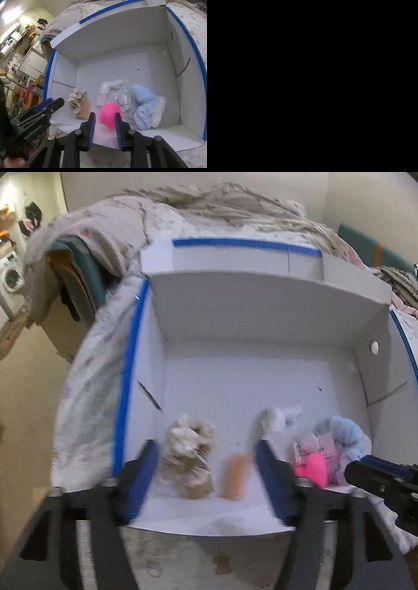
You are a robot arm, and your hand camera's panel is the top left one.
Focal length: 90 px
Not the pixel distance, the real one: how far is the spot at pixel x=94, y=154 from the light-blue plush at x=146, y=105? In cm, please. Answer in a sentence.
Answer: A string stretched from the spot at pixel x=94, y=154 to the light-blue plush at x=146, y=105 would measure 19.0 centimeters.
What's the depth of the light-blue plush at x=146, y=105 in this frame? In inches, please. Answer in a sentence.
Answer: Measured from the camera, the light-blue plush at x=146, y=105 is 5.3 inches away.
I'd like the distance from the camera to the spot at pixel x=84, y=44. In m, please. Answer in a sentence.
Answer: The z-distance from the camera to the spot at pixel x=84, y=44 is 0.242 meters.
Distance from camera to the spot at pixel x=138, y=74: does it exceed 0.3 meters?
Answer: no
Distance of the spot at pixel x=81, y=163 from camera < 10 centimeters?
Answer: no
